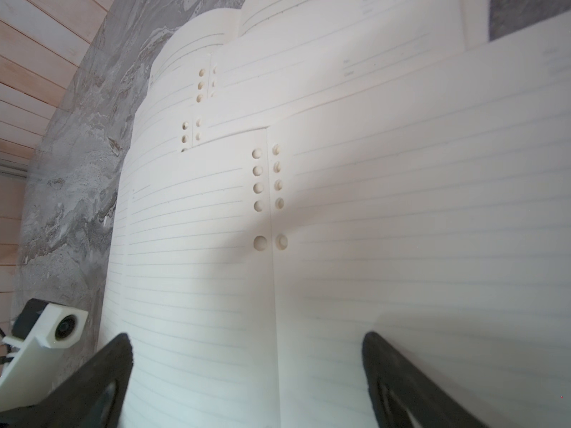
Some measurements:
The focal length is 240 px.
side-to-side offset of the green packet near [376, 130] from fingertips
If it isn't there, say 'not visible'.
not visible
Where in the image can you see a notebook? If it isn't there, say 'not visible'.
[403, 222]
